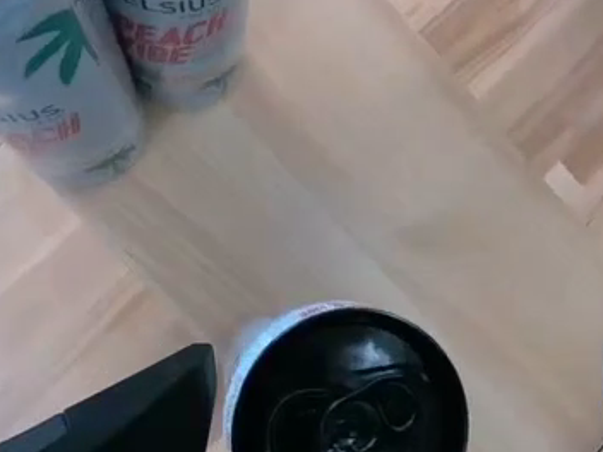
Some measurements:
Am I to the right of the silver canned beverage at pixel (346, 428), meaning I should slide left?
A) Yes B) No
A)
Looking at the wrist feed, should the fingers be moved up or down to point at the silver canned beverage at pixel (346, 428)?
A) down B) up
A)
